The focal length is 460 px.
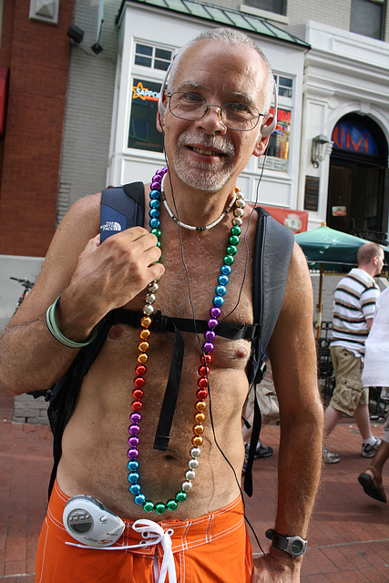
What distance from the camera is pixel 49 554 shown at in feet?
4.57

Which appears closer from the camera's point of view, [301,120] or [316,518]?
[316,518]

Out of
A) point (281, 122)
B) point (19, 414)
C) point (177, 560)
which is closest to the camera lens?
point (177, 560)

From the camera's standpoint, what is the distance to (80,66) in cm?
1124

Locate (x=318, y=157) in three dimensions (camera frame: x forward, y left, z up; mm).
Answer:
(12336, -3298, 3577)

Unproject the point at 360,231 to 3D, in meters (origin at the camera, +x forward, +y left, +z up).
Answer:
(13.15, -4.70, 1.69)

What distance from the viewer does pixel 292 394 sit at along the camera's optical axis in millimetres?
1681

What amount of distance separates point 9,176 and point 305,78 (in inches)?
315

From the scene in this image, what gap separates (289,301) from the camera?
1.62 metres

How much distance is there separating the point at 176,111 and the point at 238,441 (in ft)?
3.77

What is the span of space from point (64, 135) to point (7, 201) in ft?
6.87

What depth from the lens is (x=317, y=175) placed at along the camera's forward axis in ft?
41.0

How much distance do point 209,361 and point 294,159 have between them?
1137cm

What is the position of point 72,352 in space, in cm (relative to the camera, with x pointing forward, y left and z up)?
(124, 33, -16)

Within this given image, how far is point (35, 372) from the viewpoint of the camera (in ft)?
4.15

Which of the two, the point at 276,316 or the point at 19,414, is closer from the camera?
the point at 276,316

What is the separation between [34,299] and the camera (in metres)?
1.35

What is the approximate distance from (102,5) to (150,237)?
11.2m

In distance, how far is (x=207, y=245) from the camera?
64.7 inches

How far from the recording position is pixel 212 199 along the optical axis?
160 cm

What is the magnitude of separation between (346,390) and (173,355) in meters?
4.22

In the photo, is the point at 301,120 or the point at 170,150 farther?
the point at 301,120

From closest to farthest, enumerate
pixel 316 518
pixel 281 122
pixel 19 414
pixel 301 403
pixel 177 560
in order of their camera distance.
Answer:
pixel 177 560 → pixel 301 403 → pixel 316 518 → pixel 19 414 → pixel 281 122
